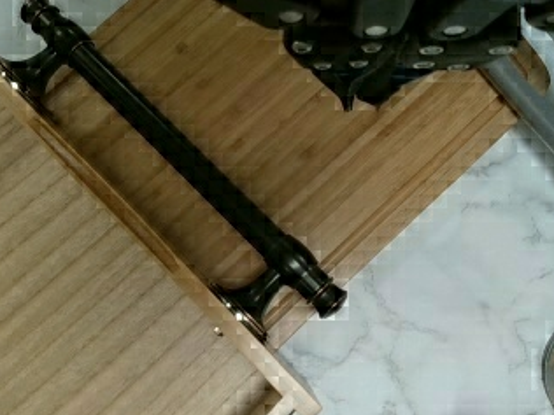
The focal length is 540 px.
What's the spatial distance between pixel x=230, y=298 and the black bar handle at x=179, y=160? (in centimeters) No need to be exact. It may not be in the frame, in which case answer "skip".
10 cm.
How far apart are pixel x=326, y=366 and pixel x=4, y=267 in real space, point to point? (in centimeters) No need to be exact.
26 cm.
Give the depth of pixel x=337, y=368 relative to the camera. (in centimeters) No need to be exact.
42 cm.
